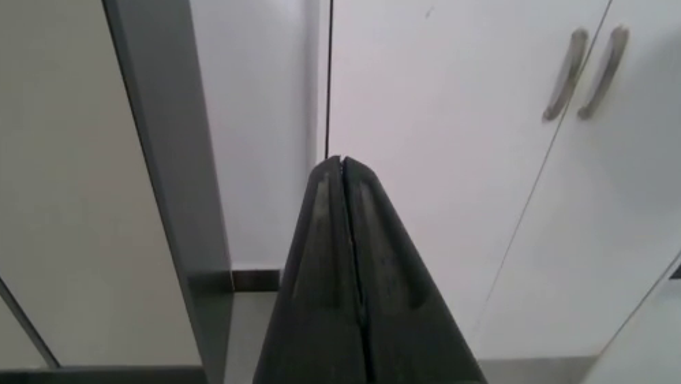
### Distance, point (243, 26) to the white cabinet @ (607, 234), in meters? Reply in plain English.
As the crow flies, point (243, 26) to the white cabinet @ (607, 234) is 0.579 m.

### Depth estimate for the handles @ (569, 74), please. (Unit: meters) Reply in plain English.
The handles @ (569, 74) has a depth from the camera of 0.434 m.

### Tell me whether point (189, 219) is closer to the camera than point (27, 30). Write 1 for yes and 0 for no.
0

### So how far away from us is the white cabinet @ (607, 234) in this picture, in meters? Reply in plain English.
The white cabinet @ (607, 234) sits 0.611 m from the camera.

